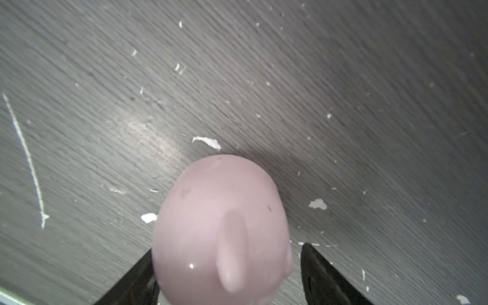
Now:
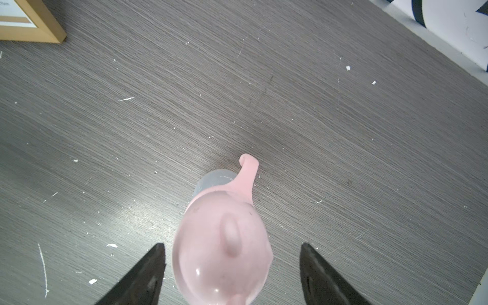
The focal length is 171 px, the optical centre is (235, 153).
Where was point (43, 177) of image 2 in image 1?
out of view
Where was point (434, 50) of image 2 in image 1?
out of view
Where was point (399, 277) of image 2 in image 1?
out of view
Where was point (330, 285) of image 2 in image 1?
on the gripper
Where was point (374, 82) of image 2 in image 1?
out of view
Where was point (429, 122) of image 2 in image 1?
out of view
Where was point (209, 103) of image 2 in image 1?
out of view
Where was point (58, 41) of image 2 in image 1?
out of view
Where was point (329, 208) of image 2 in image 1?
out of view
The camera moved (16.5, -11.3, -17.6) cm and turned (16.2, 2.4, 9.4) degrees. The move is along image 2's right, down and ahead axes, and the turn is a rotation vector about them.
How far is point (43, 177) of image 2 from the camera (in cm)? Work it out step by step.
In image 1: out of view, so can't triangulate
Depth ≈ 26.1 cm
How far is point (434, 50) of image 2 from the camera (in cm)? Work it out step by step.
In image 1: out of view, so can't triangulate
Depth ≈ 28.9 cm
